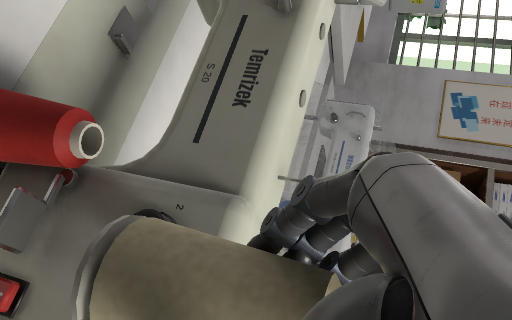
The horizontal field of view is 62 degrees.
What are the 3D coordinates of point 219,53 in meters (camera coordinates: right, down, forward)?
(-0.036, -0.106, 0.426)

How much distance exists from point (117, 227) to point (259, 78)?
0.791 feet

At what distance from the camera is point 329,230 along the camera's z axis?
7.64 inches

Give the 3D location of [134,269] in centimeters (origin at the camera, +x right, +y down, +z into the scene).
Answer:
(-5.0, 4.5, 17.6)

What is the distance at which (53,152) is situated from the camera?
32.5cm

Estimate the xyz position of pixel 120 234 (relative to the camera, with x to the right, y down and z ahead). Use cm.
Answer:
(-6.0, 3.3, 18.8)

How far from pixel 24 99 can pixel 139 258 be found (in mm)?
235

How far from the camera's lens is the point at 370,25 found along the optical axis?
349.7cm

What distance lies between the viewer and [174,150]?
1.260ft

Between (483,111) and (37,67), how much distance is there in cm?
265.6

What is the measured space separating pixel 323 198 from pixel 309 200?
0.033 ft

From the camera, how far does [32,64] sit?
41.5 cm

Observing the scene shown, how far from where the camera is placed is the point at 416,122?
103.38 inches

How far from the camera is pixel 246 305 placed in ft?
0.529

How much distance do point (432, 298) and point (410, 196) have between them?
0.106 feet

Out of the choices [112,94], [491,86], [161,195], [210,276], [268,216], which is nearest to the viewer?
[210,276]

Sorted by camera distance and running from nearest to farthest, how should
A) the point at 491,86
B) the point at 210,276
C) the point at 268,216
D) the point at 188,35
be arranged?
1. the point at 210,276
2. the point at 268,216
3. the point at 188,35
4. the point at 491,86

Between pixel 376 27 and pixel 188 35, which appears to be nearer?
pixel 188 35

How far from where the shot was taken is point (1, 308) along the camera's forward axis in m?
0.314

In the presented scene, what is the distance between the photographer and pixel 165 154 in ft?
1.260

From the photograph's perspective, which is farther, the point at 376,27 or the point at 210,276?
the point at 376,27

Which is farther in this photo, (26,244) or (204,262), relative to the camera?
(26,244)

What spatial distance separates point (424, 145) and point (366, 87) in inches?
21.68
